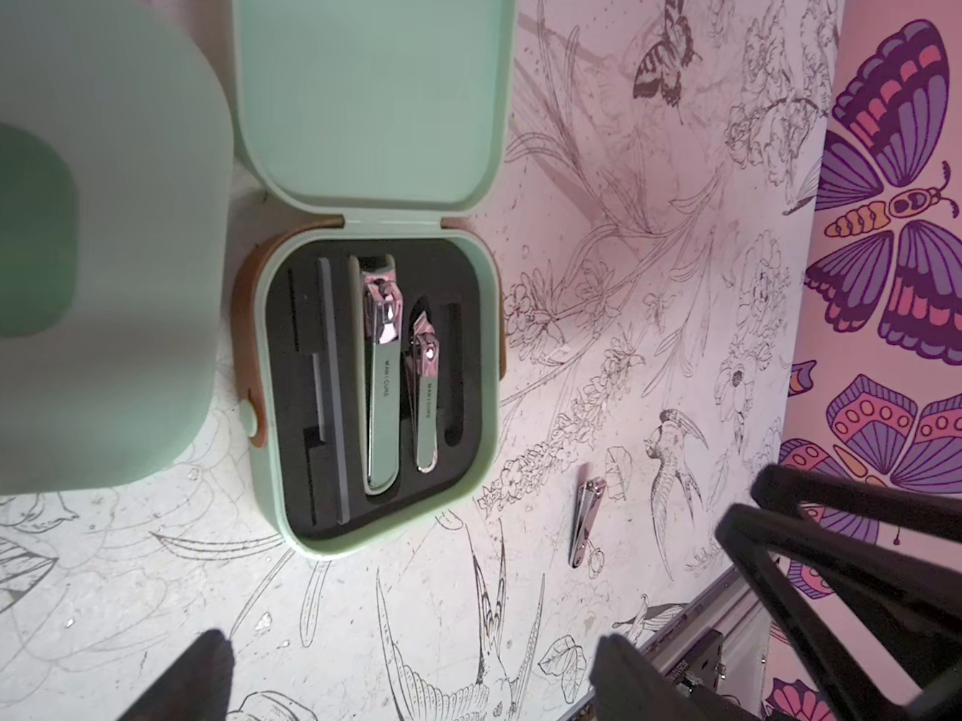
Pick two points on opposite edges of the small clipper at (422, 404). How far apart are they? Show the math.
Real size ≈ 6.1 cm
Edge pixels: (421, 472), (425, 312)
Apparent size = √((425 - 421)² + (472 - 312)²) = 160 px
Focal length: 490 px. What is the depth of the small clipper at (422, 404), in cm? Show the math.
Depth = focal length × real size / apparent size = 490 × 6.1 / 160 = 18.7 cm
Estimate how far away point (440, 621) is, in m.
0.241
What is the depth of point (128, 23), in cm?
10.7
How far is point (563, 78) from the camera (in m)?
0.240
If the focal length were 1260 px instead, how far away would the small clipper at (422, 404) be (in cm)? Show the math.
Depth = focal length × real size / apparent size = 1260 × 6.1 / 160 = 48.0 cm
